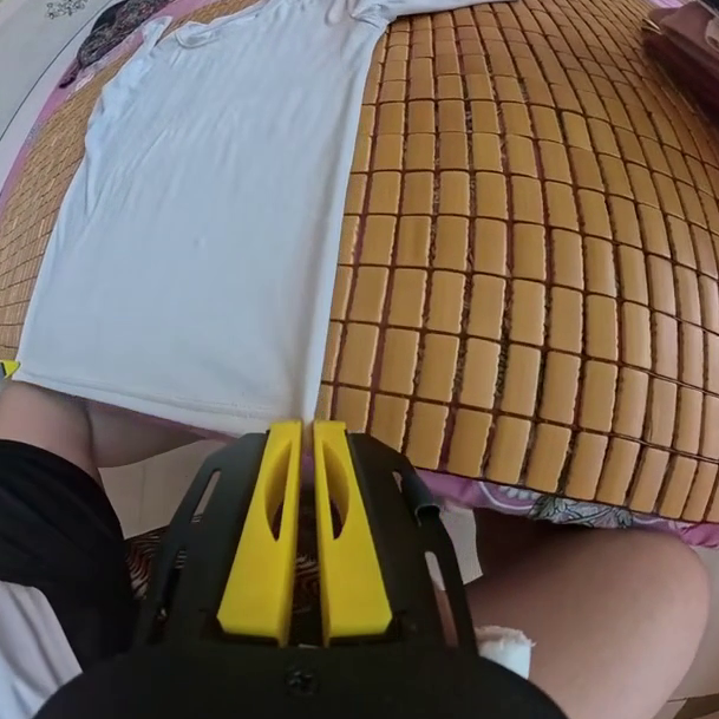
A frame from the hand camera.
Q: distance from camera to the spot at 122,583? Roughly is fine.
A: approximately 21 cm
Q: Relative to the camera, is the spot at 377,551 nearer than the spot at 427,440?
A: yep
Q: What depth does the camera see the spot at 293,283 at? Roughly is fine.
A: approximately 21 cm
Q: Report the depth value at the spot at 149,368. Roughly is fine.
A: approximately 23 cm
Q: Checking: how far is the spot at 465,312 from my camera right now? Roughly is fine.
A: approximately 18 cm
Q: what depth is the spot at 491,196 at
Roughly is fine.
A: approximately 19 cm
Q: how far away is the spot at 427,440 from the spot at 149,368
Roughly is fine.
A: approximately 22 cm
